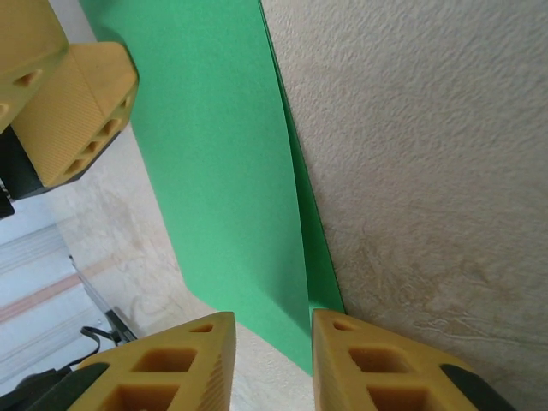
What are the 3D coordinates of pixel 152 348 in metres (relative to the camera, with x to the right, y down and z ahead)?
(-0.025, 0.031, 0.071)

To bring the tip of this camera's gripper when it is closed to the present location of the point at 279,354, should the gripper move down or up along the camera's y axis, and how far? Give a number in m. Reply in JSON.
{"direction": "down", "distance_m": 0.028}

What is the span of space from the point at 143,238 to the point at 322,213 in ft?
0.525

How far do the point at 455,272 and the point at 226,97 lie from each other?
71 mm

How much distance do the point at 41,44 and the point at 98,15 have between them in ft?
0.206

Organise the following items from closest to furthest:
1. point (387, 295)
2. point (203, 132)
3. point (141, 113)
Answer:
point (387, 295) < point (203, 132) < point (141, 113)

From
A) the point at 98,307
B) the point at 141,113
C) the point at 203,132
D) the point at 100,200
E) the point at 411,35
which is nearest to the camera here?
the point at 411,35

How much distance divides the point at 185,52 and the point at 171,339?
3.11 inches

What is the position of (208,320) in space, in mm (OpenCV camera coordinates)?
(-16, 29, 84)

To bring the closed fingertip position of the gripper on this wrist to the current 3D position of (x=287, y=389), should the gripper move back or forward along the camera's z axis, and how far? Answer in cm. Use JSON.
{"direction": "forward", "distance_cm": 5.3}

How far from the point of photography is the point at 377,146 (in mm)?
66

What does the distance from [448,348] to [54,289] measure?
2.430 ft

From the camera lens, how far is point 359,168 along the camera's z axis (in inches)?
2.81

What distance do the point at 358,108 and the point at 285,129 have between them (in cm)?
2.1

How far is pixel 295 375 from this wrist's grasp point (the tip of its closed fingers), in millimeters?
55

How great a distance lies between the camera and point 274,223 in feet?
0.332

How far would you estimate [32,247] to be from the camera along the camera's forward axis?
602 millimetres

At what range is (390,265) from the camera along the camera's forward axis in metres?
0.076

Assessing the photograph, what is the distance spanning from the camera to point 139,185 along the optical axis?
0.581ft

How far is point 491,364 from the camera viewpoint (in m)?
0.067

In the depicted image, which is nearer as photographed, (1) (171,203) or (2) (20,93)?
(2) (20,93)

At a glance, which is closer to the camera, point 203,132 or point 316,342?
point 316,342

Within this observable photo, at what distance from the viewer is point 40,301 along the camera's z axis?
630 millimetres

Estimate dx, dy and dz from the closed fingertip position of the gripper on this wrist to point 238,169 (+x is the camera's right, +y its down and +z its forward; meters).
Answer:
(-0.011, -0.044, 0.010)

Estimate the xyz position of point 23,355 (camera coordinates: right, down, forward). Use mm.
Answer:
(-467, 286, 628)

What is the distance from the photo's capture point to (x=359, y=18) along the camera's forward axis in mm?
58

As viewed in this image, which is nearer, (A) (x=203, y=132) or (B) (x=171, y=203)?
(A) (x=203, y=132)
